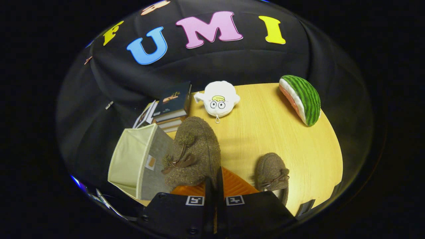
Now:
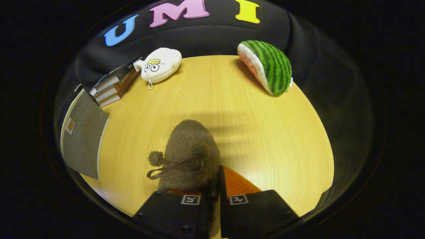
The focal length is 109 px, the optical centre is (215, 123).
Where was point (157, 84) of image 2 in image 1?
[222, 118]
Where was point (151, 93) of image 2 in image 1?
[220, 127]
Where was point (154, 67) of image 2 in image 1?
[221, 105]
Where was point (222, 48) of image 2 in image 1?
[260, 74]
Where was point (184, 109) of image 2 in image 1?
[256, 141]
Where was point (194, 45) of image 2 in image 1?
[235, 72]
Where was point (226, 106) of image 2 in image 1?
[282, 137]
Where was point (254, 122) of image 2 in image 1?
[299, 148]
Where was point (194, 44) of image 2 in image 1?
[234, 71]
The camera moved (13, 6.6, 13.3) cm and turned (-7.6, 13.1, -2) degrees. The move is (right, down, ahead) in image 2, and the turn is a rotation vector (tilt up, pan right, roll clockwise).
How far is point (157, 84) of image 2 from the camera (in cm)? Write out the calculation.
Match in image 1: (222, 118)
Lens distortion: too large to triangulate
Estimated depth ≈ 33.6 cm
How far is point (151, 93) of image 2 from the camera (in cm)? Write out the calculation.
Match in image 1: (220, 127)
Lens distortion: too large to triangulate
Estimated depth ≈ 30.7 cm
